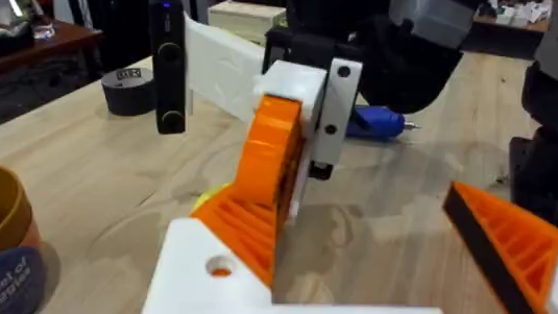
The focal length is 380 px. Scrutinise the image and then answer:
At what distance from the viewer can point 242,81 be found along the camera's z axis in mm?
284

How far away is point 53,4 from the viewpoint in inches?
113.49

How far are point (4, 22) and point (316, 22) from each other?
1540 millimetres

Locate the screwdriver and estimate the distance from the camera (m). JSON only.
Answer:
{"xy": [377, 122], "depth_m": 0.534}

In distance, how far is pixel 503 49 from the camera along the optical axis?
1.763 meters

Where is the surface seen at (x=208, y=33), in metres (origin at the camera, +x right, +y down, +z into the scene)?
(-0.055, -0.095, 0.295)

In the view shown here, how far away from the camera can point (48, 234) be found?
0.390m

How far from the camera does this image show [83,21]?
8.812ft

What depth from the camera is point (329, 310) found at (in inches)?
3.96

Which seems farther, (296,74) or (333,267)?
(333,267)

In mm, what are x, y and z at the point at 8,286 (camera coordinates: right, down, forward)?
(-203, 97, 277)

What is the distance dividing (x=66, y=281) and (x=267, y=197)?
27.1 centimetres

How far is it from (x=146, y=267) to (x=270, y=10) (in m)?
0.780

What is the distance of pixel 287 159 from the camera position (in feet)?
0.620

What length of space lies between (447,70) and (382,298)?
205 mm

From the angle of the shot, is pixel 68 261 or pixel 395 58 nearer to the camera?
pixel 395 58

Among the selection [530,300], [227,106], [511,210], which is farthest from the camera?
[227,106]

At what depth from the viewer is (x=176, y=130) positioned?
1.214 feet
